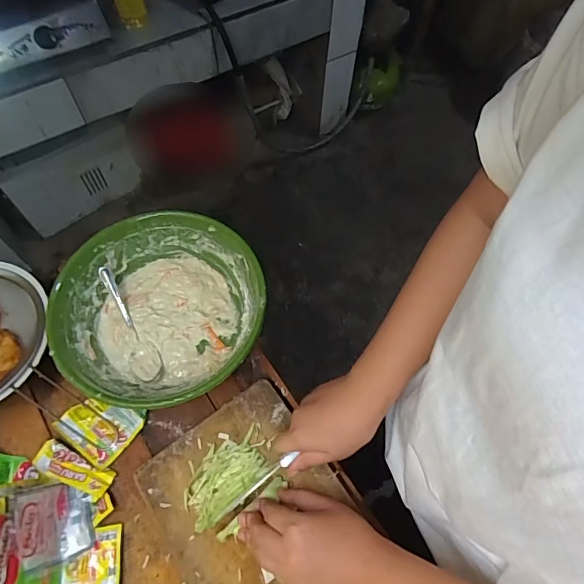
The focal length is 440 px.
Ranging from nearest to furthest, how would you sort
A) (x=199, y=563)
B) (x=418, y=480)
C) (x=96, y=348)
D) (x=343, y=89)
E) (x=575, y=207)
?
(x=575, y=207)
(x=418, y=480)
(x=199, y=563)
(x=96, y=348)
(x=343, y=89)

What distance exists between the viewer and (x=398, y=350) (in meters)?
0.41

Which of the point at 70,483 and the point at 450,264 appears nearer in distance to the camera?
the point at 450,264

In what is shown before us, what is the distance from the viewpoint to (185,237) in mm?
571

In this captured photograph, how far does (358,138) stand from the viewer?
181.1 centimetres

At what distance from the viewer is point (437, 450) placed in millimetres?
332

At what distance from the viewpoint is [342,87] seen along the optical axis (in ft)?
5.25

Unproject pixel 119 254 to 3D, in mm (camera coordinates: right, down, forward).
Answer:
(-222, -50, 557)

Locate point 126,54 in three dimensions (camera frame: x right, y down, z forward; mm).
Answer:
(-406, -588, 1047)

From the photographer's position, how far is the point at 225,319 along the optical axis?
57.2cm

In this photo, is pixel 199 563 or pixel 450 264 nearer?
pixel 450 264

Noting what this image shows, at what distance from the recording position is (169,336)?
0.55 metres

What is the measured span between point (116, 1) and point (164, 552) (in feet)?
3.80

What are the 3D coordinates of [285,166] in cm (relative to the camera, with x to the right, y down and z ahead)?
(-2.3, -51.4, 174.8)

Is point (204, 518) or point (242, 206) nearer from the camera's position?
point (204, 518)

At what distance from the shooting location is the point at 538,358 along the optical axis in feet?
0.71

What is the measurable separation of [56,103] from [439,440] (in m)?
1.12

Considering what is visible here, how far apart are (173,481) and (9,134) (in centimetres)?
97.8

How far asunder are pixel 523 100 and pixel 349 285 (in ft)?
3.80

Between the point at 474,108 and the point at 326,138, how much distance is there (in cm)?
71.2

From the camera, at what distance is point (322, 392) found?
0.45 metres

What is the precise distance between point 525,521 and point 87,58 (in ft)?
3.87

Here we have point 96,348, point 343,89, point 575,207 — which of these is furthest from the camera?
point 343,89
